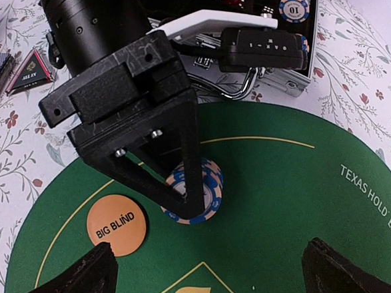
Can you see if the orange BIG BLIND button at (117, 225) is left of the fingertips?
Yes.
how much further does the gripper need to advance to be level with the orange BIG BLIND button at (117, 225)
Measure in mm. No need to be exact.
52 mm.
